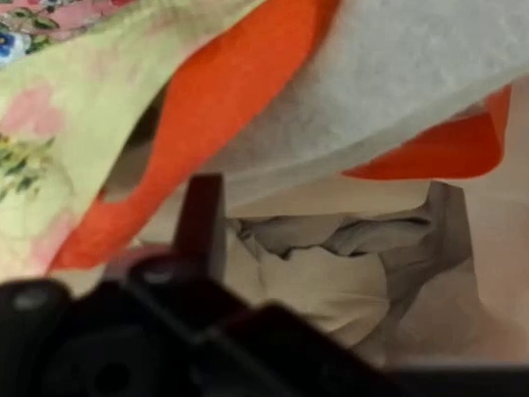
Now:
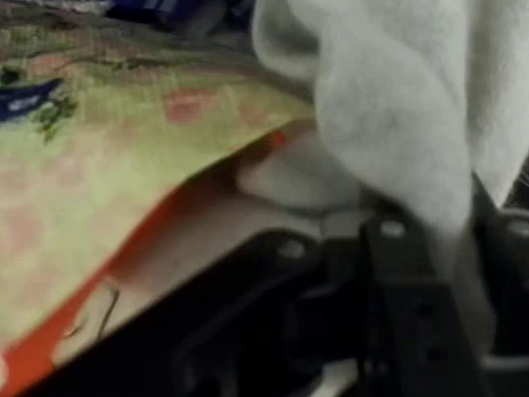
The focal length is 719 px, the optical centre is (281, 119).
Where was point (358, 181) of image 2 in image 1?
moved
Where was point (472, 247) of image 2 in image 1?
on the gripper
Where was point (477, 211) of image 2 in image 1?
on the gripper
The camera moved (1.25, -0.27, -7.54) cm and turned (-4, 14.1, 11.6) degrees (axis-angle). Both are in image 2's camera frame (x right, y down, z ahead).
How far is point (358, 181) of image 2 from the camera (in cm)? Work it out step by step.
Same point in image 1: it moved, so can't triangulate
Estimated depth ≈ 15.0 cm
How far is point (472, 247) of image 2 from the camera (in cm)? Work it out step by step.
Same point in image 1: it moves with the camera, so can't triangulate
Estimated depth ≈ 13.9 cm
